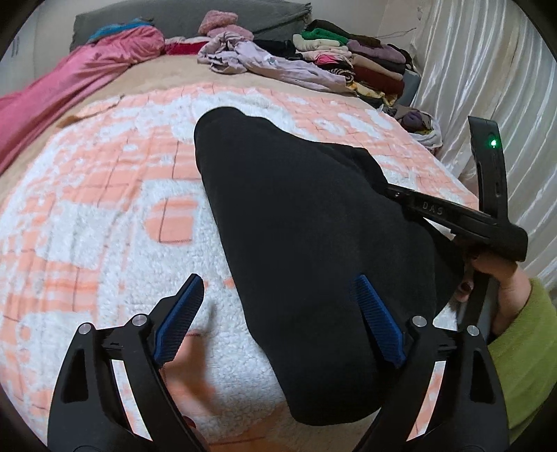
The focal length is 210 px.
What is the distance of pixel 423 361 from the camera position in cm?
4.6

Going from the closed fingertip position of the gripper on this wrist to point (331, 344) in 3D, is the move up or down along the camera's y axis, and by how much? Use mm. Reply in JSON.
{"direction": "down", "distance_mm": 26}

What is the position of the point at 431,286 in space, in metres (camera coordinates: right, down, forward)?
(0.126, 0.053, 0.137)

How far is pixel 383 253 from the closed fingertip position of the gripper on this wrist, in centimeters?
8.2

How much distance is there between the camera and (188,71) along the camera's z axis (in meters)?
0.591

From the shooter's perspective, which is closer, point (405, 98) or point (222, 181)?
point (222, 181)

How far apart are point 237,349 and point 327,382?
59 mm

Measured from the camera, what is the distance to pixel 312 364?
89 millimetres

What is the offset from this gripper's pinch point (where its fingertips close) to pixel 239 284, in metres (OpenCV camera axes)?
(-0.025, 0.006, 0.002)

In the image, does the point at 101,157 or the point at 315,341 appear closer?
the point at 315,341

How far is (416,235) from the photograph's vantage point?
0.166 meters

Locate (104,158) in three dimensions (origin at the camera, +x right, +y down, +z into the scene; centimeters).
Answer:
(-21.9, -8.0, 19.5)

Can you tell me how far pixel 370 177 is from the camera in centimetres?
22.2

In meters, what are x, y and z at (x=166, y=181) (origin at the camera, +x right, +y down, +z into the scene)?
(-0.112, -0.040, 0.192)

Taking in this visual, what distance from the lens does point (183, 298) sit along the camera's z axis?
0.281ft

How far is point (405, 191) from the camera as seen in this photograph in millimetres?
187

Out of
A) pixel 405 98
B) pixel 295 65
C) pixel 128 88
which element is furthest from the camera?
pixel 405 98

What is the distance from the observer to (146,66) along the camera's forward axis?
2.239 feet

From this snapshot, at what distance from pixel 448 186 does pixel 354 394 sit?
0.471 m

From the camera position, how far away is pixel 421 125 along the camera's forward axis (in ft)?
3.780

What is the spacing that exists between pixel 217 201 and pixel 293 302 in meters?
0.093

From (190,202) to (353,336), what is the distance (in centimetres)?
16.6

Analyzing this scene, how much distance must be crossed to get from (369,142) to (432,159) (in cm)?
24.5

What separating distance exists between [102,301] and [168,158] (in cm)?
17.1

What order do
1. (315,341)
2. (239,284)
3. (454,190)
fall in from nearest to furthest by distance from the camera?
(315,341)
(239,284)
(454,190)

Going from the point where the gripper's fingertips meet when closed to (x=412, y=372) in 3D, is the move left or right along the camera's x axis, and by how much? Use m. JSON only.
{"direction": "right", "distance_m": 0.041}

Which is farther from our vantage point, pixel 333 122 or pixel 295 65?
pixel 295 65
